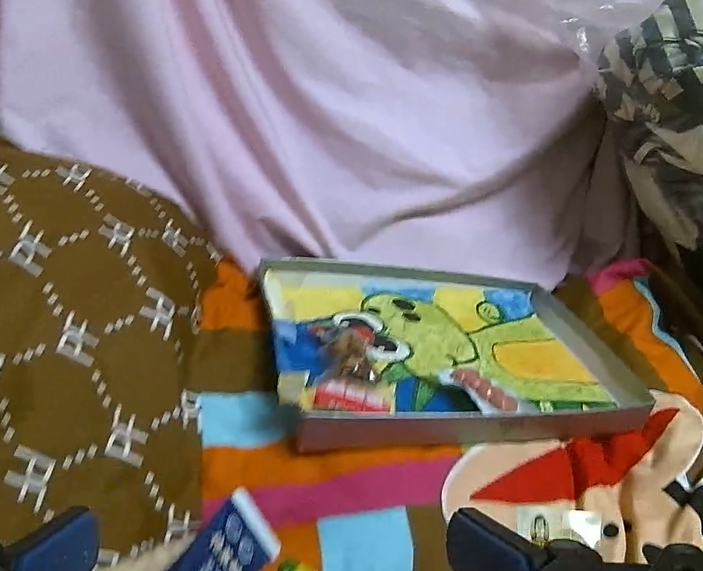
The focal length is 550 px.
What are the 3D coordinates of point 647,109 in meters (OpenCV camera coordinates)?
(0.326, -0.203, 0.515)

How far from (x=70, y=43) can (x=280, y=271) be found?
32.4 centimetres

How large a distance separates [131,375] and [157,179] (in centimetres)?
23.8

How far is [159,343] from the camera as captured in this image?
37.0 cm

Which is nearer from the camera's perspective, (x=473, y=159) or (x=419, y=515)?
(x=419, y=515)

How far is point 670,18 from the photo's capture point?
468 mm

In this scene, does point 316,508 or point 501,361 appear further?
point 501,361

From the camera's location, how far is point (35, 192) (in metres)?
0.355

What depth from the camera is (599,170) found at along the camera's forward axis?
727 mm

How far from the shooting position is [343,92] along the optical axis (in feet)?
1.879

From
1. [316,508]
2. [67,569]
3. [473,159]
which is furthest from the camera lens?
[473,159]

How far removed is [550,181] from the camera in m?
0.701

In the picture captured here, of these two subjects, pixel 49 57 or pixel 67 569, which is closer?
pixel 67 569

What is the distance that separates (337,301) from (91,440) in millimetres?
316

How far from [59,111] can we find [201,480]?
1.240ft

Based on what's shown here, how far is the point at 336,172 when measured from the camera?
0.585 metres

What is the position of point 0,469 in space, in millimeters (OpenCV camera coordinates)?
(-193, 96, 243)

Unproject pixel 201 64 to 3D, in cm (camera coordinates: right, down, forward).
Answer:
(-14.5, -23.5, 52.0)

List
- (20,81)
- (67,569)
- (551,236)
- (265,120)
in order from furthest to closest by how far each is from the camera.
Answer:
(551,236)
(265,120)
(20,81)
(67,569)

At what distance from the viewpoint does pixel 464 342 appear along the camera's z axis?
551 mm

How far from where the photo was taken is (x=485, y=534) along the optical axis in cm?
11.2

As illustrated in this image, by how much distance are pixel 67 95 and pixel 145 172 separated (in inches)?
4.53

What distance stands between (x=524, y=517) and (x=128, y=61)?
0.527 metres
